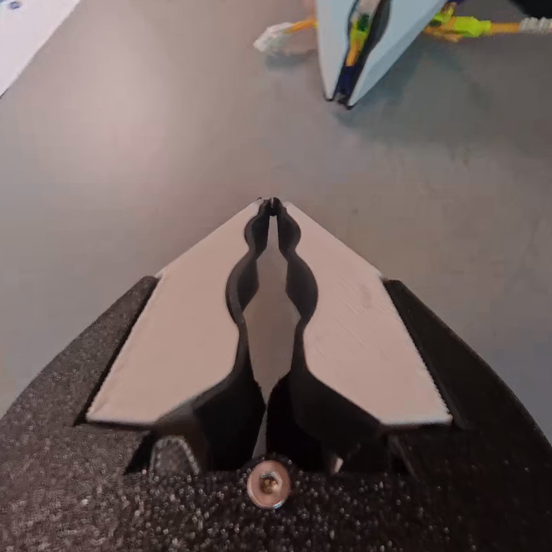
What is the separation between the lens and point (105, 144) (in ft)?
0.62

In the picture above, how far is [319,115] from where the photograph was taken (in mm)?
200

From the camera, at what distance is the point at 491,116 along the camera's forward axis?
0.20 metres

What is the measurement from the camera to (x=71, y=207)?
0.18m

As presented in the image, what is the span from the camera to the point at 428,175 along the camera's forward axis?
0.629 feet

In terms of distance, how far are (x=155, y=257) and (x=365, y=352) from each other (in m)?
0.12

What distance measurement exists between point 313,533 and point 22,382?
15.3cm

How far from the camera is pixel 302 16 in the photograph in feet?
0.72

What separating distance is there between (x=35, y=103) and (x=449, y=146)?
225mm

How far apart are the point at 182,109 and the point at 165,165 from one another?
0.04 m

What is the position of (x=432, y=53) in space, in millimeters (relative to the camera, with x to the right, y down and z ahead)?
(94, -134, 214)

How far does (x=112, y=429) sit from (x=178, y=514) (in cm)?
2.1

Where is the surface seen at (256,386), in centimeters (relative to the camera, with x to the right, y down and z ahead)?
(-0.8, 4.5, 15.9)

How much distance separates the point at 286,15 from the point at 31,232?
0.626ft

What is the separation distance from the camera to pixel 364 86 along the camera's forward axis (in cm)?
18.3

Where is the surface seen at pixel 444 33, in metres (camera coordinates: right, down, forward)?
(0.095, -0.138, 0.201)

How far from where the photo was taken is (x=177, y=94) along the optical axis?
0.20 meters

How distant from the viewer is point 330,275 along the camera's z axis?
0.324 feet
